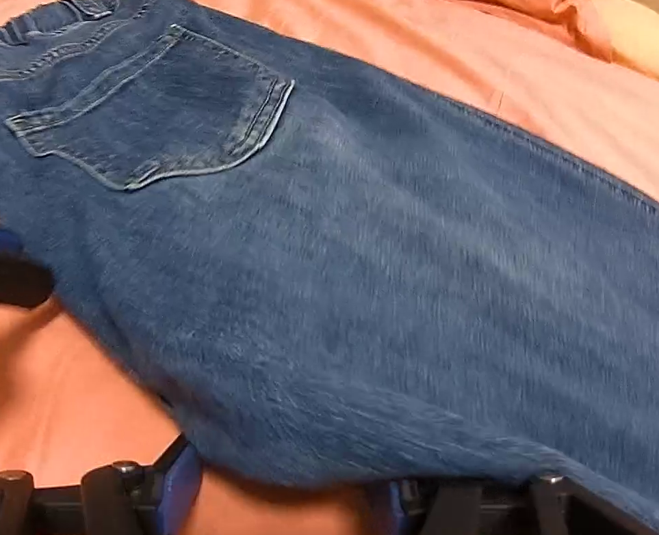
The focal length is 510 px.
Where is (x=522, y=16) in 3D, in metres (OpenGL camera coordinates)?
(0.246, 0.322, -0.559)

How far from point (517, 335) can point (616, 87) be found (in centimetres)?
40.7

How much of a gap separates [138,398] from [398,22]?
0.415m

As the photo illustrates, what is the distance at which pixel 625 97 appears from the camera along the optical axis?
16.34 inches

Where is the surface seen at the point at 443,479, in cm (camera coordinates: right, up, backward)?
(2.3, -4.0, -9.0)

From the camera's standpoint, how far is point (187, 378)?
12.7 centimetres

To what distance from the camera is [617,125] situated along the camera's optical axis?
351mm

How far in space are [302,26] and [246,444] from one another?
38.7 centimetres

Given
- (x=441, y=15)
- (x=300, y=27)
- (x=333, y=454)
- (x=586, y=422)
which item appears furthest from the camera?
(x=441, y=15)

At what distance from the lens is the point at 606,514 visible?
70 mm

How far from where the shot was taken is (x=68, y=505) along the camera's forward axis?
76mm

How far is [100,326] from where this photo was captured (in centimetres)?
16.9

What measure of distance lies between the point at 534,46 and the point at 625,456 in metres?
0.465

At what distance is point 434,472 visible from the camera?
0.093 meters

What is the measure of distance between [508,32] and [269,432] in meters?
0.534

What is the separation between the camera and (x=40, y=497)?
0.249 ft

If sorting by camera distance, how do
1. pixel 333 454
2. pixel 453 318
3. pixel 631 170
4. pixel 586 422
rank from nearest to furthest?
pixel 333 454
pixel 586 422
pixel 453 318
pixel 631 170

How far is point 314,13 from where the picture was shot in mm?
443

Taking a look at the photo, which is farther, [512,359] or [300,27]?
[300,27]

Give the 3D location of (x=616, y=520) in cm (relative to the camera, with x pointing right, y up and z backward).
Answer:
(4.9, -4.0, -6.7)

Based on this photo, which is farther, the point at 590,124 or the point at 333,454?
the point at 590,124

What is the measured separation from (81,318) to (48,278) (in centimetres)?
2.0

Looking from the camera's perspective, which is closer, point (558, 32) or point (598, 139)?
point (598, 139)
